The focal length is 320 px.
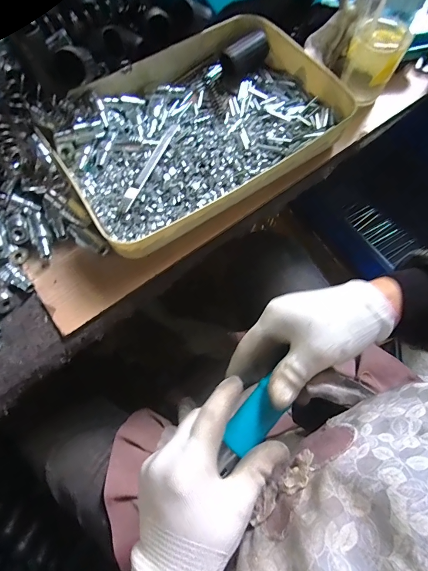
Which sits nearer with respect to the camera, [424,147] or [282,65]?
[282,65]

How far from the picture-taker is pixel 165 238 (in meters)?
0.328

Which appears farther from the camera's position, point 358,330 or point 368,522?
point 358,330

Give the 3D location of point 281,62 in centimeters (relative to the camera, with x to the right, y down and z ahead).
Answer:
(9.0, -30.0, 43.6)

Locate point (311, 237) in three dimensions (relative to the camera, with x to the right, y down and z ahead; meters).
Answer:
(0.224, -0.111, 0.747)

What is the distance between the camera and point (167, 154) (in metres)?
0.367

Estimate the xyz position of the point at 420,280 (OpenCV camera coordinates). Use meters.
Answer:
(0.170, -0.004, 0.267)

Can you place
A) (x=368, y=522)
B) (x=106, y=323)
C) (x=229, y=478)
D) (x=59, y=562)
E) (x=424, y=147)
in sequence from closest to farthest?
(x=368, y=522)
(x=229, y=478)
(x=106, y=323)
(x=59, y=562)
(x=424, y=147)

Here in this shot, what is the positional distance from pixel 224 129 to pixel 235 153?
54mm

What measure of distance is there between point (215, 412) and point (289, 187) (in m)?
0.277

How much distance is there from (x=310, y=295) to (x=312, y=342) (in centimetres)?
4.6

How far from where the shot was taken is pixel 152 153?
37.2cm

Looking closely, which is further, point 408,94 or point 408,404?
point 408,94

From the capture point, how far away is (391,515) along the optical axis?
176mm

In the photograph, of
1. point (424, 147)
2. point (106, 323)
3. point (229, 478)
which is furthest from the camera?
point (424, 147)

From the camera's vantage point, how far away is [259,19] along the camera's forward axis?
0.422 m

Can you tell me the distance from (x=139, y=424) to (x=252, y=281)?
0.288 m

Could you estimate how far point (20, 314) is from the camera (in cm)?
33.8

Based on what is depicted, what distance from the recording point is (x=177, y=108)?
1.406 ft

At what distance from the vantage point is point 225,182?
345 mm

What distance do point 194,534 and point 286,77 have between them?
1.644ft

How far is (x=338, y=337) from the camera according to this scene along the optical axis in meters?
0.240

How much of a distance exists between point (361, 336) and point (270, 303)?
0.244 ft
